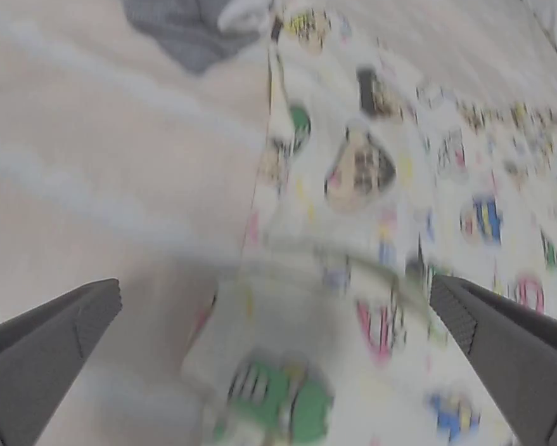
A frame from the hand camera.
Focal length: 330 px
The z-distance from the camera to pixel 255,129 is 20 cm.
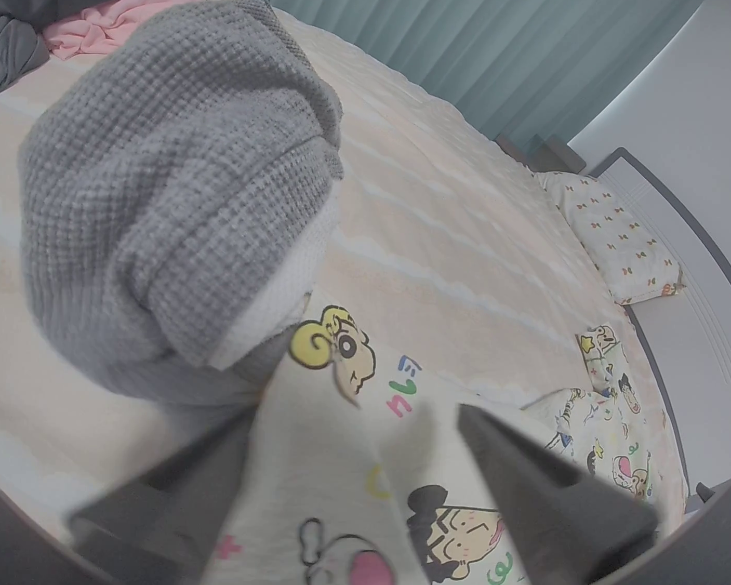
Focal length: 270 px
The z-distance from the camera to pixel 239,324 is 6 cm.
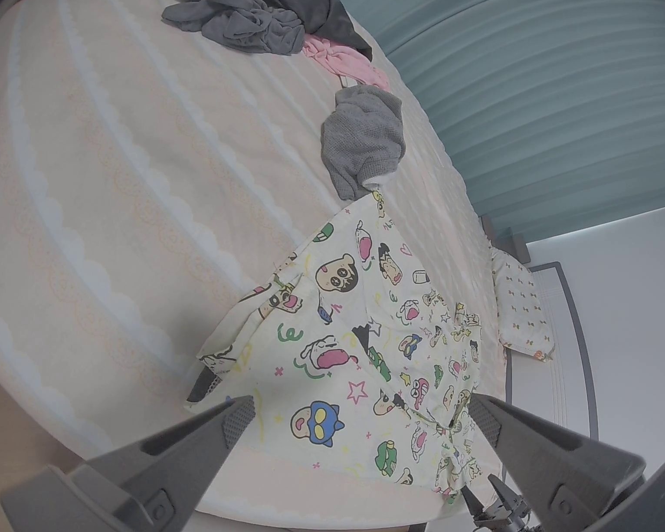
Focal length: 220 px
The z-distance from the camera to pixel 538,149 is 99 cm.
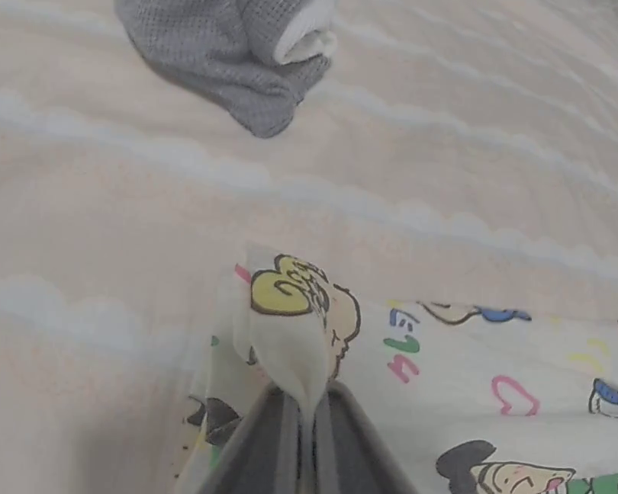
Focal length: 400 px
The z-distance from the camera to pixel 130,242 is 14 cm.
